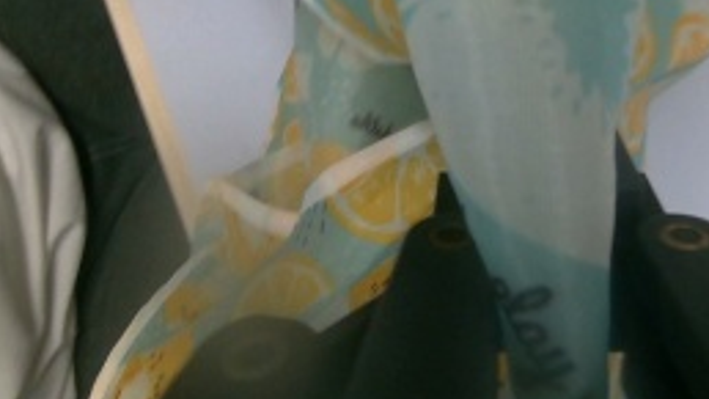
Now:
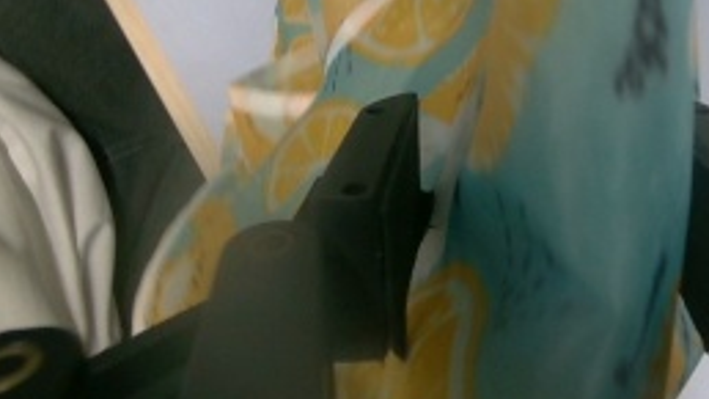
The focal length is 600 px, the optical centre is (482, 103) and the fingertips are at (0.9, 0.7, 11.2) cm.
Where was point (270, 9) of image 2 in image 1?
[273, 78]
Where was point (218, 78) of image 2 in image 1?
[210, 121]
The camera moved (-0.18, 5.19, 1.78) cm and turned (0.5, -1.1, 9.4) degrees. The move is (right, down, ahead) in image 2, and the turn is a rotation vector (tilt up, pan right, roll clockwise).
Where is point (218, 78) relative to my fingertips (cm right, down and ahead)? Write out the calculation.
In image 1: (210, 121)
Lens distortion: small
With the camera's turn undone = (210, 121) rotated by (-0.5, 1.1, -9.4) degrees = (230, 169)
Shift in y = 169 − 78 = 91 px
Pixels from centre = 169 − 103 = 66 px
Depth = (focal length × move down − pixels from centre × move ahead) ÷ shift = (600 × 5.19 − 66 × 1.78) ÷ 91 = (3114 − 117.48) ÷ 91 = 2996.52 ÷ 91 = 32.9 cm
Right of the camera = (x − centre x) × depth ÷ focal length = (218 − 482) × 32.9 ÷ 600 = -14.5 cm
Down from the camera = (y − centre y) × depth ÷ focal length = (78 − 103) × 32.9 ÷ 600 = -1.4 cm
From the fingertips = (right, down, depth) − fingertips = (-14.5, -1.4, 32.9) − (0.9, 0.7, 11.2) = (-15.4, -2.1, 21.7) cm
Between the fingers? no
